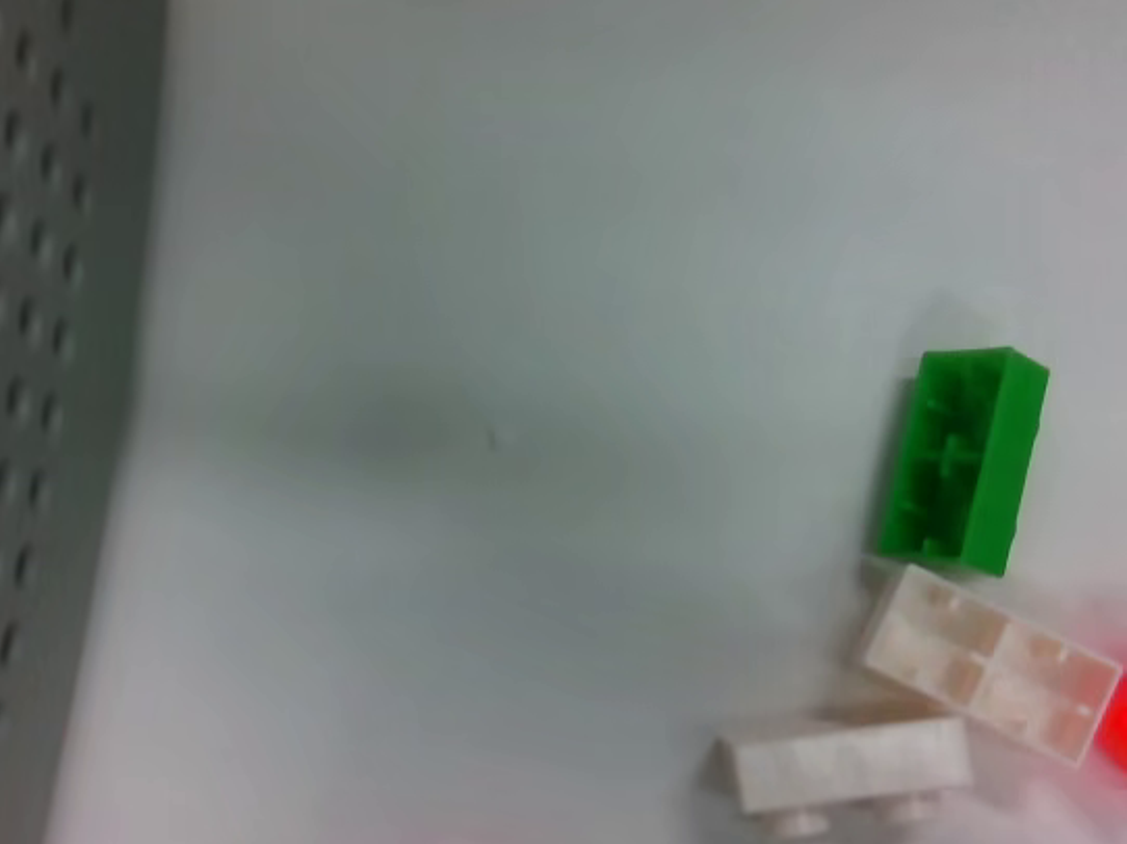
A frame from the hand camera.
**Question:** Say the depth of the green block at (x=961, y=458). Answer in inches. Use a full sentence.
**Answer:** From the viewpoint of this photo, the green block at (x=961, y=458) is 7.2 in away.

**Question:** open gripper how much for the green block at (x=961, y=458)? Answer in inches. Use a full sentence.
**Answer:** Measured across, the green block at (x=961, y=458) comes to 0.8 in.

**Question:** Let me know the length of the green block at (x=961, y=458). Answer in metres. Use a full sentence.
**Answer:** Measured end to end, the green block at (x=961, y=458) is approximately 0.032 m.

